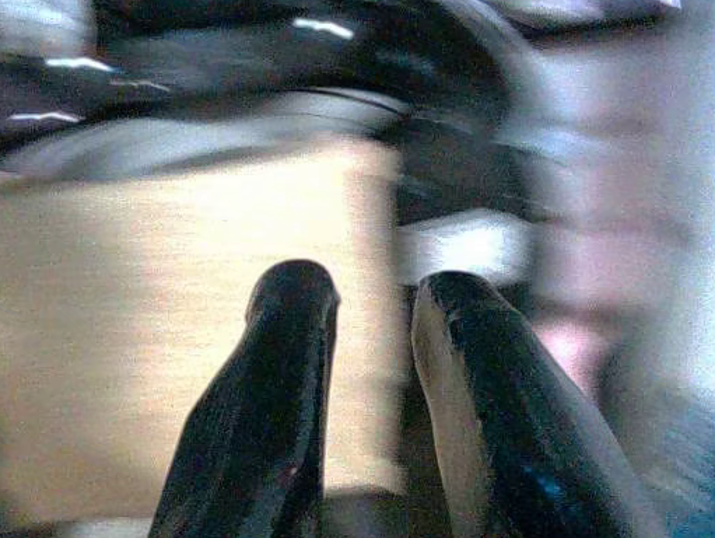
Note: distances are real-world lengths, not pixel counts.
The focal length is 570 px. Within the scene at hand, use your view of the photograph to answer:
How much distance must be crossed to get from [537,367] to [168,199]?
12.19 inches

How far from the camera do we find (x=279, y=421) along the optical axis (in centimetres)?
6.2

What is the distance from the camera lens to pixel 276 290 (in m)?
0.084

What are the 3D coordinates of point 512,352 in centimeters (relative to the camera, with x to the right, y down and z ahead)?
(1.9, 1.0, 7.3)

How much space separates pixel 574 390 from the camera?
0.070 m

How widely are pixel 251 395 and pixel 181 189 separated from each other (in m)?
0.299

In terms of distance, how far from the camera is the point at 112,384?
1.306ft

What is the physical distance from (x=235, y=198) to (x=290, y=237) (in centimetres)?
4.4

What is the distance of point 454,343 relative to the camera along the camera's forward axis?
7.7cm

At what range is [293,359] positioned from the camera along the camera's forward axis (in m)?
0.071

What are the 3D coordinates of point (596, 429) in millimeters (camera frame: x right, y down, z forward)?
(26, 18, 65)

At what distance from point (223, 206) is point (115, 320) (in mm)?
109

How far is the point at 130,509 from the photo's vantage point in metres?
0.460

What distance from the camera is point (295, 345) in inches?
2.89

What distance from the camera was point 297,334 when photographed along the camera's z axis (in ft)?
0.247

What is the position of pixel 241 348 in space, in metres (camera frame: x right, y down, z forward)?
(-0.015, 0.010, 0.072)
